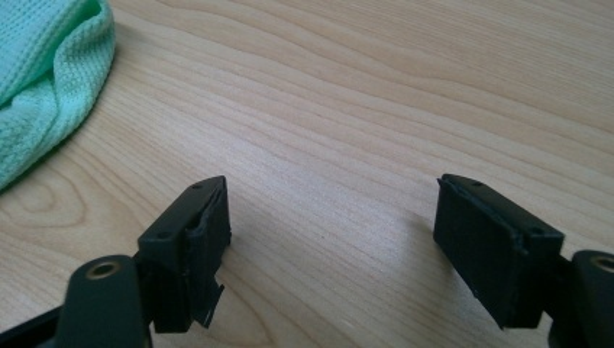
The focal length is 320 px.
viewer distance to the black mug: not in frame
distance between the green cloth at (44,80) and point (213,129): 7.5 cm
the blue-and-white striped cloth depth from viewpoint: not found
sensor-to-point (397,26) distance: 16.0 cm
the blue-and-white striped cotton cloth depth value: no blue-and-white striped cotton cloth in this image
